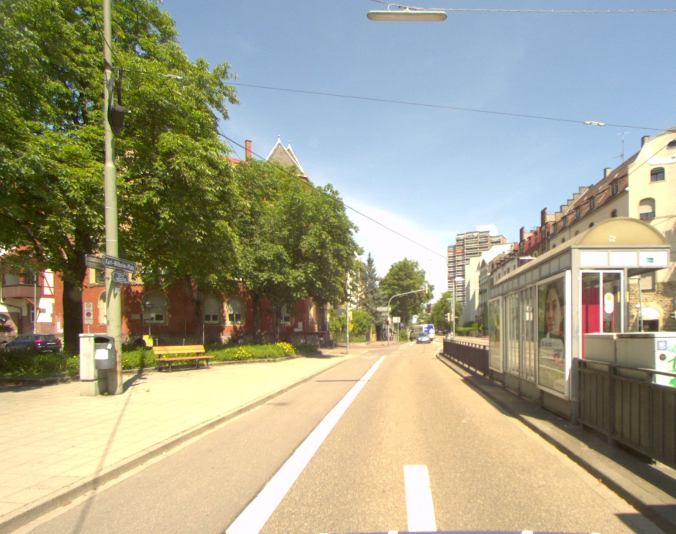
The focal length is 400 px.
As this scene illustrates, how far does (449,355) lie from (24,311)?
47543 millimetres

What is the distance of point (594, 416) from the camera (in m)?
4.48

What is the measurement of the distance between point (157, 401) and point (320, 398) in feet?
11.8

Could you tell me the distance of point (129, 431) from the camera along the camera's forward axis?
6581 millimetres

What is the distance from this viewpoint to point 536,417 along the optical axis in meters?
6.19

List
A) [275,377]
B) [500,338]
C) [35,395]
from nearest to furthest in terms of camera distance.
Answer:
[500,338]
[35,395]
[275,377]

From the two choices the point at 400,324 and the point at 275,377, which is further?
the point at 400,324

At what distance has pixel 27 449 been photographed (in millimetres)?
5631

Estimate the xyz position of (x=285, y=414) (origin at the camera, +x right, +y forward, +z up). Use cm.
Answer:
(-102, 798, -302)

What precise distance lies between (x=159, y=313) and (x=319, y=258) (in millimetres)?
18591

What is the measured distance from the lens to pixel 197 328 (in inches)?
1293

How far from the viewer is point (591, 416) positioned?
4.42m

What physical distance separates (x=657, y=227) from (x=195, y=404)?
42.8 m

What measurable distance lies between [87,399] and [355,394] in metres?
5.84

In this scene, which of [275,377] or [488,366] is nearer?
[488,366]

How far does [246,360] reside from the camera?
56.8 feet

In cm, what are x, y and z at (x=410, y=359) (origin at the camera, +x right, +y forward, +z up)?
(429, 2203, -529)

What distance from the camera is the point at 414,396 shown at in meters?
9.36

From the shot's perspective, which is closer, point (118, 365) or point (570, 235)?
point (118, 365)

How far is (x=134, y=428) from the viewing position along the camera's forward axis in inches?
265

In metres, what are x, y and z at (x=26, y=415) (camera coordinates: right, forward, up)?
(-5.49, 7.64, -2.72)

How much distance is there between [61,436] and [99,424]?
2.32 ft

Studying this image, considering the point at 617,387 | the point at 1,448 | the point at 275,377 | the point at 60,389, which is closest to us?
the point at 617,387
